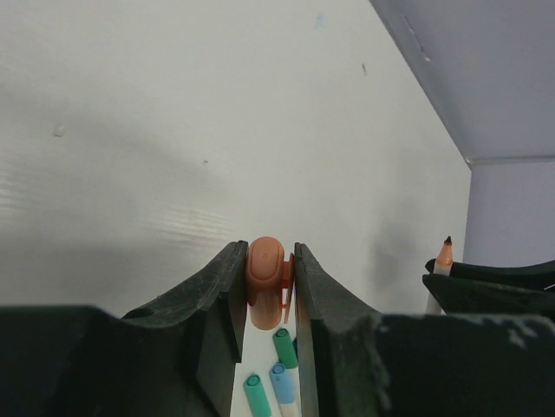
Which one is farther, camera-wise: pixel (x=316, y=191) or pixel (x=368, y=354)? pixel (x=316, y=191)
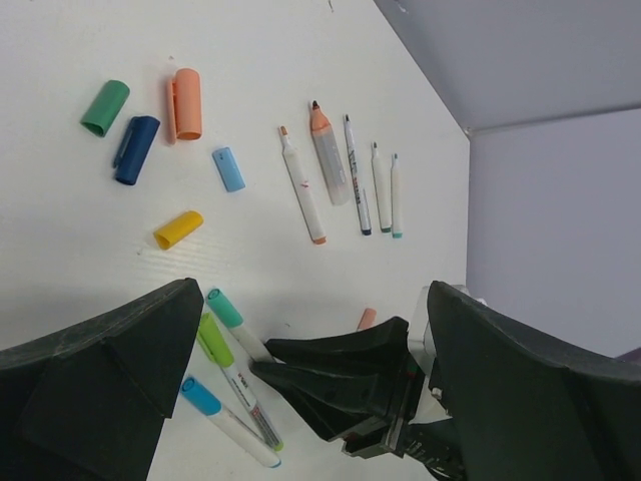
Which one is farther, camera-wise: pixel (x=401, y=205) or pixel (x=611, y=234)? pixel (x=611, y=234)
